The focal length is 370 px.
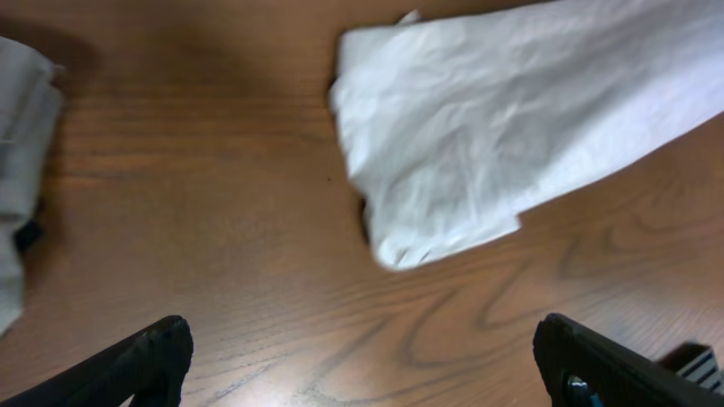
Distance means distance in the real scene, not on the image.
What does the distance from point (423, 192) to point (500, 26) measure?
23.5 centimetres

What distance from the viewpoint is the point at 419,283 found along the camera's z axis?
1.249 feet

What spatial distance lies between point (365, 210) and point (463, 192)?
11.3cm

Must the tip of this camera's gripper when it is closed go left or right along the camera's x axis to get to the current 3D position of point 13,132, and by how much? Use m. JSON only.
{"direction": "left", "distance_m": 0.189}

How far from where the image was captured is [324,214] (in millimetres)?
353

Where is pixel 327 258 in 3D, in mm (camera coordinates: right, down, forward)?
(-35, 52, 348)

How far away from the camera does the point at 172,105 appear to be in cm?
31.4

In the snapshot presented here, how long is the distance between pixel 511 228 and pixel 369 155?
0.624 feet

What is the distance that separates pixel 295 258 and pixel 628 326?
46.2 centimetres

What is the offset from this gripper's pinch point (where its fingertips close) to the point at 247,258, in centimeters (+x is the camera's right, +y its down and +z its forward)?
(-10.1, 1.4, 22.5)

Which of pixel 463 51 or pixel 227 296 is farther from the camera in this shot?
pixel 463 51

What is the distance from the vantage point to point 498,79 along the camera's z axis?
0.44m

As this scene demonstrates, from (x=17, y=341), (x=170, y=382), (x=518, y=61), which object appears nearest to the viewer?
(x=170, y=382)

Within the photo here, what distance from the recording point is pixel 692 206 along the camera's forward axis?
585 mm

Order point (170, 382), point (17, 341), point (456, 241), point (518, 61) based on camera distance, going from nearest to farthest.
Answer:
point (170, 382) < point (17, 341) < point (456, 241) < point (518, 61)

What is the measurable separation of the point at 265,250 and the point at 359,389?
15.7 centimetres

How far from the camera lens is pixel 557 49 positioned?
0.46 m

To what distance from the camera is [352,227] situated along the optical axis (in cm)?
36.2

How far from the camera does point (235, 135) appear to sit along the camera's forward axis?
0.33m

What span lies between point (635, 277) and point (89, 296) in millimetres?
633

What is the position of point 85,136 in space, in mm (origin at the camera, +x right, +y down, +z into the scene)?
(-220, -53, 287)

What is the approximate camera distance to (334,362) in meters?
0.34

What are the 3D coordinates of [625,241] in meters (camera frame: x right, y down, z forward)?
(0.366, 0.053, 0.511)

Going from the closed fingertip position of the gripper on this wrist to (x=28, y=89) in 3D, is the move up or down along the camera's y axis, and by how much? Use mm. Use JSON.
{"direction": "up", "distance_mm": 96}

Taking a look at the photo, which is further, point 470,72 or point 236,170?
point 470,72

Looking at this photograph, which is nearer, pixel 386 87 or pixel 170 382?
pixel 170 382

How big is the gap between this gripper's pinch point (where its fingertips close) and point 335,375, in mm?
272
